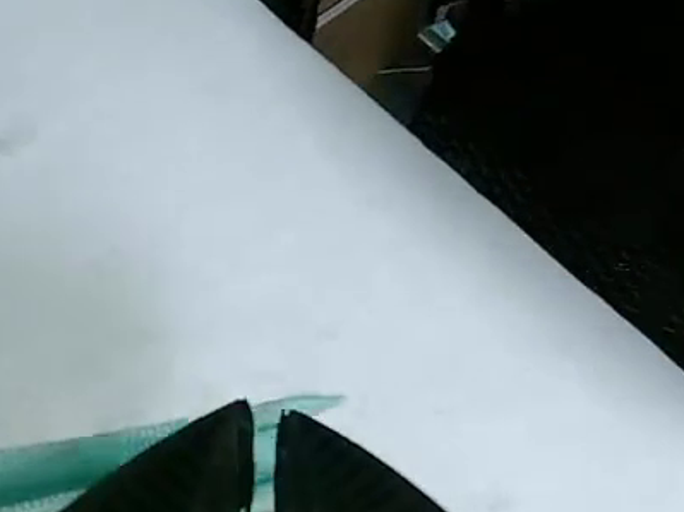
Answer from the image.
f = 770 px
Measured from the camera, the closer of the spot at column 184, row 490 and the spot at column 578, row 302 is the spot at column 184, row 490.
The distance from the spot at column 14, row 199 to the spot at column 258, row 168 is 13.0 centimetres.
Of the two, the spot at column 218, row 16 and the spot at column 14, row 199, the farther is the spot at column 218, row 16.
Taking depth into account, the spot at column 280, row 230 and the spot at column 578, row 302 are 18.0 centimetres apart.
The range from the camera to the spot at column 280, row 230 is 42.1 centimetres.
The z-distance from the camera to the spot at column 258, row 168 is 43.8 centimetres.
